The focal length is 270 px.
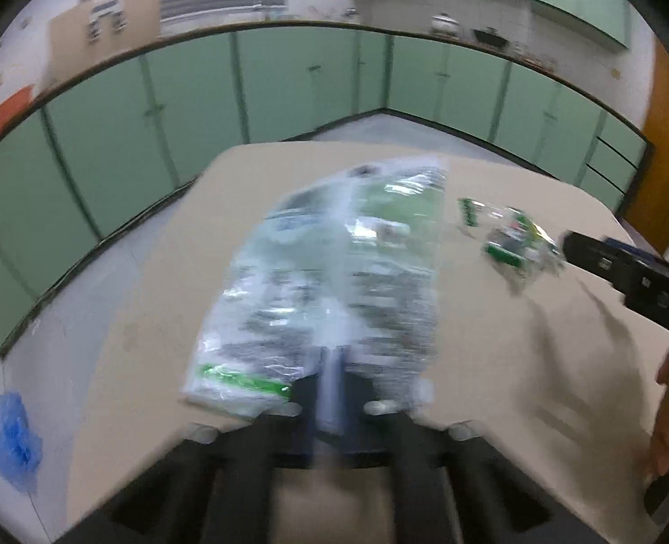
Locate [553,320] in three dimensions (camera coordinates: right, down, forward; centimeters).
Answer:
(14.5, 3.0, 13.5)

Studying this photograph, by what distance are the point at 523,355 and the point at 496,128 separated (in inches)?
79.07

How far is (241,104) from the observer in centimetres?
109.7

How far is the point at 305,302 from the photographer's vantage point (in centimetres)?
12.3

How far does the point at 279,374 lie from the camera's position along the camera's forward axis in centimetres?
10.6

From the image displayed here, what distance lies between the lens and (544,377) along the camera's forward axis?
0.111 meters

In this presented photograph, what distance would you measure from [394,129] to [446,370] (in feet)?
6.496

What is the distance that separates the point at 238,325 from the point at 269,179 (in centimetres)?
15.4

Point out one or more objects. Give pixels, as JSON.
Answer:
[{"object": "orange door", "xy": [661, 137]}]

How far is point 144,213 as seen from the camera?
1013 mm

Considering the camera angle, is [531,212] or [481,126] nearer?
[531,212]

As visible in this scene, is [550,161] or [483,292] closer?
[483,292]

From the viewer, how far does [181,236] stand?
182 millimetres

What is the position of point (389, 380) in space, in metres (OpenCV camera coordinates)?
(0.023, 0.045, 0.106)

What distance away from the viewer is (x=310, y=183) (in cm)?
22.7

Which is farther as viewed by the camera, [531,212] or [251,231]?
[531,212]

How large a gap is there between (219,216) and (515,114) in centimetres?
200.3

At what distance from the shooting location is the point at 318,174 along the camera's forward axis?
0.237m
